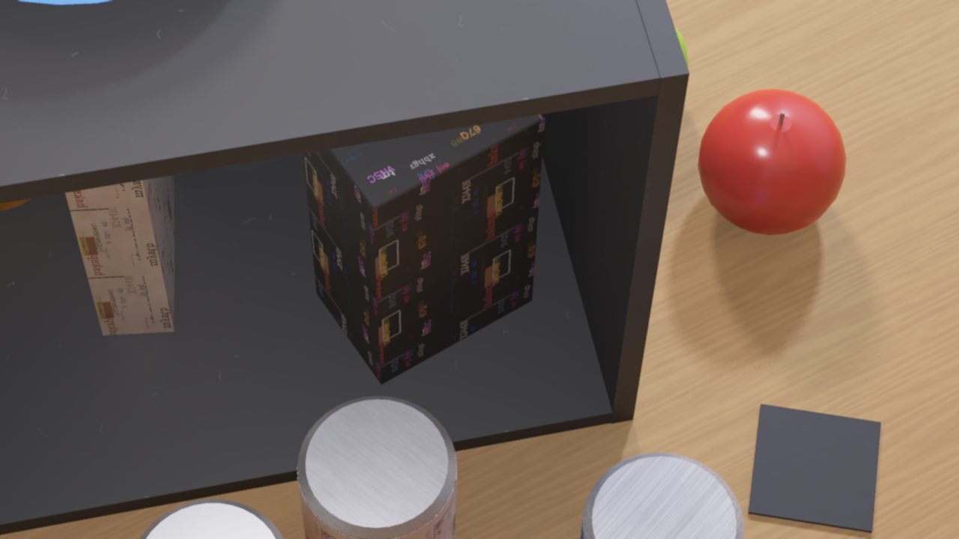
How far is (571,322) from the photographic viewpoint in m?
1.17

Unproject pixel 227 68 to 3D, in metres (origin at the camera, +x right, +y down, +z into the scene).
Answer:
(-0.102, -0.082, 0.893)

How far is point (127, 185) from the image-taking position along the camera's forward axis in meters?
1.04

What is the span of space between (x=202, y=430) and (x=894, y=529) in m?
0.36

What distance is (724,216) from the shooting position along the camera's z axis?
1195mm

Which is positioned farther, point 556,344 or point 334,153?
point 556,344

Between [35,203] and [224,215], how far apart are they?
104 mm

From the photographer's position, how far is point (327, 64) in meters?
0.90

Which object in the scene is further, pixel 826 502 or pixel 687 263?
pixel 687 263

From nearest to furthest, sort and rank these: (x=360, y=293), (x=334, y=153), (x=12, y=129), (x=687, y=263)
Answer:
(x=12, y=129) → (x=334, y=153) → (x=360, y=293) → (x=687, y=263)

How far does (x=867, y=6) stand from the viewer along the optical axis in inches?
51.25

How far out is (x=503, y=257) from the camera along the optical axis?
1.12 metres

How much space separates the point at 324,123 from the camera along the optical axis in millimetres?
880

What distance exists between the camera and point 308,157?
1060mm

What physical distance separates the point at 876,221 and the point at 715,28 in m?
0.16

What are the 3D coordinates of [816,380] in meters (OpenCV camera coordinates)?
(0.179, 0.059, 1.170)

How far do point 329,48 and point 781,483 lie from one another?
1.242 ft

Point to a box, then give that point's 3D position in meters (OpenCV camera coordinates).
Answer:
[425,236], at (-0.026, -0.016, 1.055)
